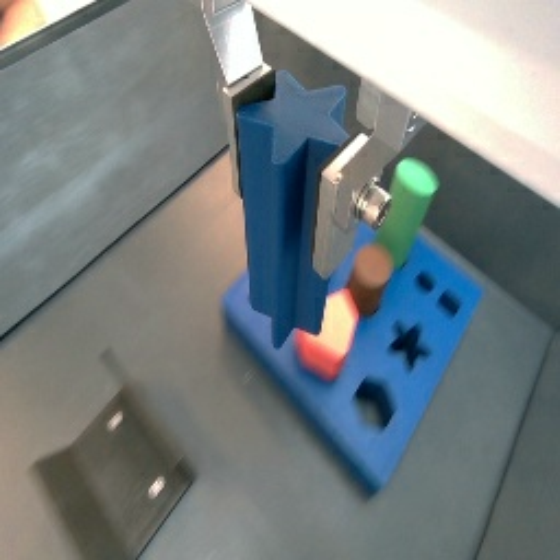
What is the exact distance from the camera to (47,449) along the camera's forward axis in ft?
1.239

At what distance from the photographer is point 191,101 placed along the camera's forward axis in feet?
1.802

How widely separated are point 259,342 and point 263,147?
27.3 cm

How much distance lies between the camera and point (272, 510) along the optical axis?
1.171 feet

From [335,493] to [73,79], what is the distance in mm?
518

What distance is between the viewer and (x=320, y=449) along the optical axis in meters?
0.383

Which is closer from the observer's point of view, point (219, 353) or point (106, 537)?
point (106, 537)

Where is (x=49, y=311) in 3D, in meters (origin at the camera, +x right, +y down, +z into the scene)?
(-0.298, 0.032, 0.449)

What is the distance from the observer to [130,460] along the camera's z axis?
368mm

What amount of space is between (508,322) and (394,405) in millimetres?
220

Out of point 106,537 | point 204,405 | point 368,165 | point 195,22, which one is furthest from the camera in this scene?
point 195,22

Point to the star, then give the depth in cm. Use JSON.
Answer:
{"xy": [281, 219], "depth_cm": 13.4}

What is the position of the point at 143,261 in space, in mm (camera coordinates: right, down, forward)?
(-186, -20, 485)

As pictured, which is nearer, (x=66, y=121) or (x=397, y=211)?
(x=397, y=211)

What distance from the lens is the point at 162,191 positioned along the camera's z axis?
0.530 metres

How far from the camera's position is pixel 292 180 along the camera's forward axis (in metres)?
0.125

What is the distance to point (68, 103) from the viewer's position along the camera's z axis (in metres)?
0.460

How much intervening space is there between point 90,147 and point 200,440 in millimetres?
338
